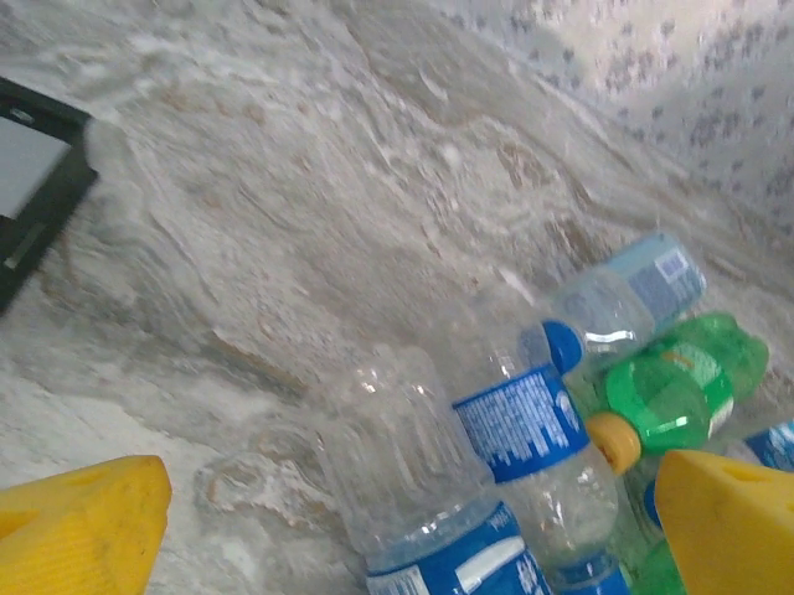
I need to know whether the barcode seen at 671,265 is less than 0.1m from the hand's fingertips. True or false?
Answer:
False.
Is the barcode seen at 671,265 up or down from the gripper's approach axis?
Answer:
Down.
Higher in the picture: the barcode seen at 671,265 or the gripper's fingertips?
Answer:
The barcode seen at 671,265.
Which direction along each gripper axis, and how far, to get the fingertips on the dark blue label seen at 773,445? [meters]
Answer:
Right: 0.211m / down: 0.125m / forward: 0.147m.
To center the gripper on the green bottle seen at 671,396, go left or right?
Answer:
Right.
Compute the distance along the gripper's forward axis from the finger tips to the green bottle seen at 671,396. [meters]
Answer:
0.146m.
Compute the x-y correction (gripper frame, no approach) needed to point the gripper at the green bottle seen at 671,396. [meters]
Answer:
Right: 0.142m / down: 0.089m.
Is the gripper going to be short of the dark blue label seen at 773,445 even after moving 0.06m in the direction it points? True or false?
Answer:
True.
